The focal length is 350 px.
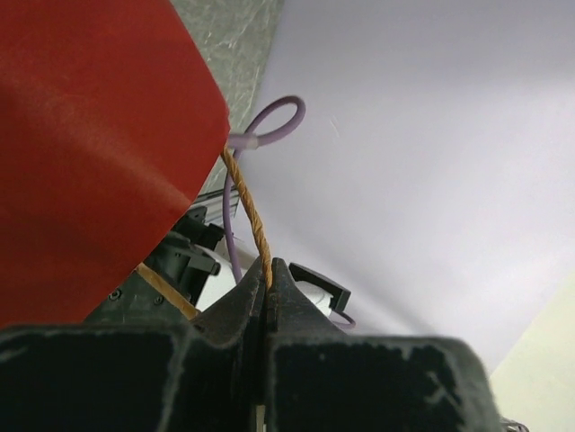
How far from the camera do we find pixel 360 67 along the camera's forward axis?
841 millimetres

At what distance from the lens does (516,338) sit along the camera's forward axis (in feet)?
2.829

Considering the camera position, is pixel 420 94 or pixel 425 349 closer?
pixel 425 349

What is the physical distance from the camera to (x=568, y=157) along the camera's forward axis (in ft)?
2.409

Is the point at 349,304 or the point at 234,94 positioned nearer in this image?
the point at 234,94

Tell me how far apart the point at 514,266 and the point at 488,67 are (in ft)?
1.496

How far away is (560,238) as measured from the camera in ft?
2.554

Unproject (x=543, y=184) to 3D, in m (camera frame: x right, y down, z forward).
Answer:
(0.562, -0.075, 0.761)

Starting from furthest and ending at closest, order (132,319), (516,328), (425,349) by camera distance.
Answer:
(516,328)
(132,319)
(425,349)

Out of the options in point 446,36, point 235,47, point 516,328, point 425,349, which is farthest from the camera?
point 516,328

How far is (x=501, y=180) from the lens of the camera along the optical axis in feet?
2.584

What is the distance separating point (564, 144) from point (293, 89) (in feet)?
2.028

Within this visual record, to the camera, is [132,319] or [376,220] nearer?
[132,319]

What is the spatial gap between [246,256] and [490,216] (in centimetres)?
57.5

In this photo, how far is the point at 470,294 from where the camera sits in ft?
2.865

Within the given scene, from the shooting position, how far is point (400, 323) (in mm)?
962

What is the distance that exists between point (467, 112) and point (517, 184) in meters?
0.197

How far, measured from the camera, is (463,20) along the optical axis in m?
0.756

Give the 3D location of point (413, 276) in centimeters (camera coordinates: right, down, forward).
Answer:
(33.1, 15.1, 91.1)

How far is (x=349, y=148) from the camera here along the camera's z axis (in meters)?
0.888

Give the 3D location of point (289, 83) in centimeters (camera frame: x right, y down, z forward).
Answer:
(0.8, -34.6, 90.1)

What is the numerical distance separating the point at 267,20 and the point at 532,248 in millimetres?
795

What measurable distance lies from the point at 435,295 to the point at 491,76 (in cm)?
53.3
